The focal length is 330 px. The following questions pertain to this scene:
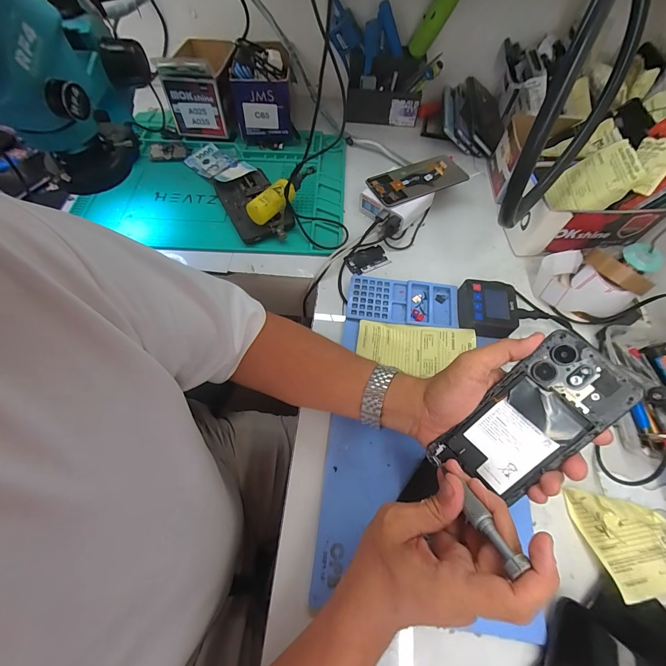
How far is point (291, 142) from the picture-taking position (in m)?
0.615

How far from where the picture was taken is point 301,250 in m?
0.508

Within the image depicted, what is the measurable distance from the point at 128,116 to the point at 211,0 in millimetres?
276

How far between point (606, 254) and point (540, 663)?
0.462 metres

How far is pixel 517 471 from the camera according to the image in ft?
0.913

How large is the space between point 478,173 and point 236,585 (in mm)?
797

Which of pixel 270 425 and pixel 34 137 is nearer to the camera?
pixel 34 137

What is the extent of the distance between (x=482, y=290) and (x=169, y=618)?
48.3 centimetres

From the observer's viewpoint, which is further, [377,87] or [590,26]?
[377,87]

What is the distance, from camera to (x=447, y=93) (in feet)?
2.156

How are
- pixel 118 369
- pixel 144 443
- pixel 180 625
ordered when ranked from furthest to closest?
1. pixel 180 625
2. pixel 144 443
3. pixel 118 369

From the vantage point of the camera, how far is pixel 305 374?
0.368 m

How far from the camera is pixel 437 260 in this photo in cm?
51.6

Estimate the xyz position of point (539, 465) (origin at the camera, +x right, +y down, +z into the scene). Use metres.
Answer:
(0.171, 0.110, 0.273)

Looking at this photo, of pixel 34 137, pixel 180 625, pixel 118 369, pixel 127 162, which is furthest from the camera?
pixel 127 162

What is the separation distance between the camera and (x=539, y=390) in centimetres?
27.6

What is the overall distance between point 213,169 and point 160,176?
3.81 inches

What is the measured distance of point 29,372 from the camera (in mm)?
171

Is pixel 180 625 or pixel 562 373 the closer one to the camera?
pixel 562 373

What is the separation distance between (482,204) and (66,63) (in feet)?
1.910

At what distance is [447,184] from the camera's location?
52.7 cm

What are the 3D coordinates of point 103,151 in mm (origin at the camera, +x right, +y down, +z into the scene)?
(-297, -235, 426)

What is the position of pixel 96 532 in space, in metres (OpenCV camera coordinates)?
(-0.146, 0.124, 0.204)
